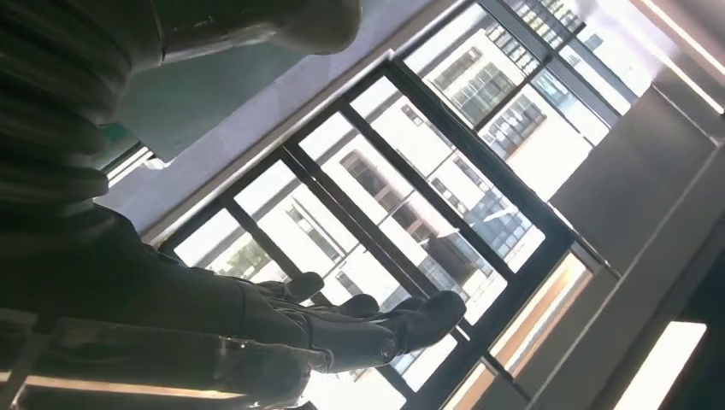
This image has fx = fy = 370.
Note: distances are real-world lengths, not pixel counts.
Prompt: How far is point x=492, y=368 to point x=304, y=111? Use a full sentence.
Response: Between point x=492, y=368 and point x=304, y=111, the distance is 6 ft.

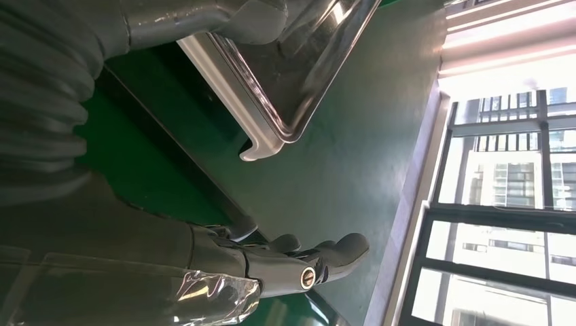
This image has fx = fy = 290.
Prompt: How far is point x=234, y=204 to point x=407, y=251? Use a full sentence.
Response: Between point x=234, y=204 and point x=407, y=251, the distance is 7 ft.

